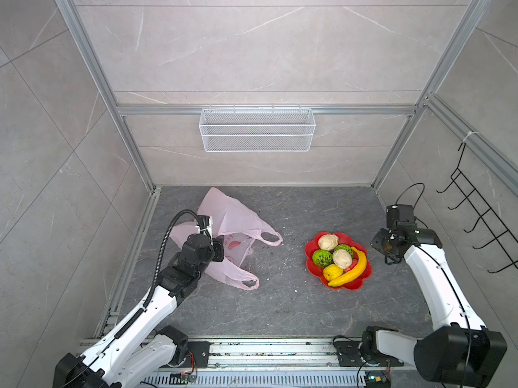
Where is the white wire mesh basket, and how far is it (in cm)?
(222, 133), 95.5 cm
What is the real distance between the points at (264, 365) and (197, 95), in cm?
97.2
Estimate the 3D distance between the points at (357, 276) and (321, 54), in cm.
78.3
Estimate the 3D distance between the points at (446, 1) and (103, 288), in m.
1.485
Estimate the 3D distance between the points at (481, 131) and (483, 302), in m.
0.510
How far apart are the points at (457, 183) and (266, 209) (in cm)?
71.8
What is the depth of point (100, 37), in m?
0.764
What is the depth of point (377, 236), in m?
0.735
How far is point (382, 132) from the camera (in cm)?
103.7
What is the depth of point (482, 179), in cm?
70.9
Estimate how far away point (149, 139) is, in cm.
105.7
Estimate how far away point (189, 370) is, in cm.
72.8
